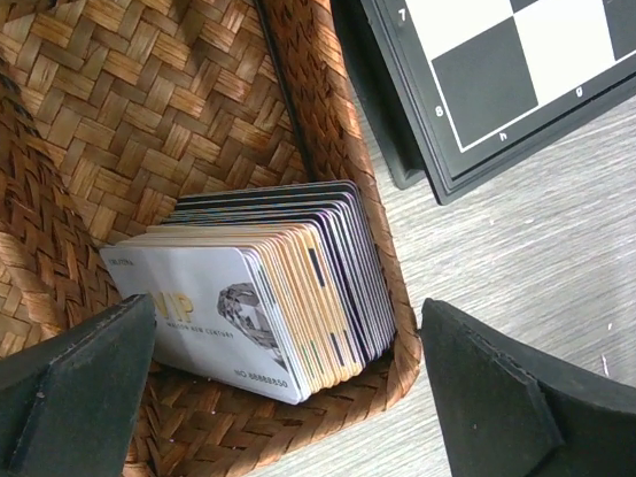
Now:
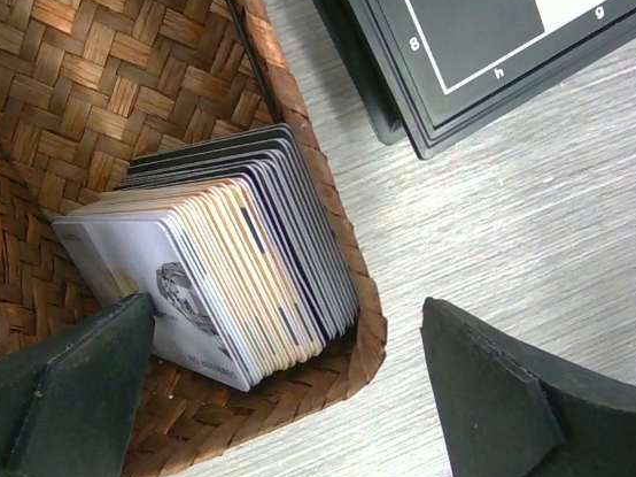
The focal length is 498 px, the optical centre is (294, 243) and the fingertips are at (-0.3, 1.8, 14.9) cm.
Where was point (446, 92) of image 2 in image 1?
[462, 150]
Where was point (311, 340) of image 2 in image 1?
[354, 362]
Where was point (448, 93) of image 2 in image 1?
[463, 151]
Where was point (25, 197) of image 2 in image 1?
[82, 227]
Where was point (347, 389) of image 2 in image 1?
[386, 401]
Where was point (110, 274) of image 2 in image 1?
[162, 296]
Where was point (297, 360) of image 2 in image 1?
[341, 379]
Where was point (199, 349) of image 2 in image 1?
[253, 370]
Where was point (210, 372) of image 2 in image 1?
[260, 391]
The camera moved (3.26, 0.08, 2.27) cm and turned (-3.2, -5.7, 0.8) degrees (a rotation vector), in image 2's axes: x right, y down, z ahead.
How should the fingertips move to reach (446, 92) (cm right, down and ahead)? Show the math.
Same point in image 1: (462, 150)
Lens distortion: small
Without the rotation = (462, 150) rotated by (3.2, 5.7, -0.8) degrees = (520, 114)
Disparity in x = 520 − 446 = 74 px
Pixels from centre = 520 − 294 = 226 px
Depth = (focal length × move right − pixels from centre × move ahead) ÷ disparity = (498 × 3.26 − 226 × 2.27) ÷ 74 = (1623.48 − 513.02) ÷ 74 = 1110.46 ÷ 74 = 15.0 cm
Right of the camera = (x − centre x) × depth ÷ focal length = (446 − 294) × 15.0 ÷ 498 = 4.6 cm
Down from the camera = (y − centre y) × depth ÷ focal length = (92 − 243) × 15.0 ÷ 498 = -4.5 cm
From the fingertips = (right, down, depth) − fingertips = (4.6, -4.5, 15.0) − (-0.3, 1.8, 14.9) = (4.9, -6.3, 0.1) cm
Would closing now pinch that exact spot? no
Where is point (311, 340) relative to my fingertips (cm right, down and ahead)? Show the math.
Same point in image 1: (354, 362)
Lens distortion: small
Without the rotation = (354, 362) rotated by (3.2, 5.7, -0.8) degrees = (406, 334)
Disparity in x = 406 − 311 = 95 px
Pixels from centre = 406 − 294 = 112 px
Depth = (focal length × move right − pixels from centre × move ahead) ÷ disparity = (498 × 3.26 − 112 × 2.27) ÷ 95 = (1623.48 − 254.24) ÷ 95 = 1369.24 ÷ 95 = 14.4 cm
Right of the camera = (x − centre x) × depth ÷ focal length = (311 − 294) × 14.4 ÷ 498 = 0.5 cm
Down from the camera = (y − centre y) × depth ÷ focal length = (340 − 243) × 14.4 ÷ 498 = 2.8 cm
From the fingertips = (right, down, depth) − fingertips = (0.5, 2.8, 14.4) − (-0.3, 1.8, 14.9) = (0.8, 1.0, -0.5) cm
Would closing now pinch that exact spot? yes
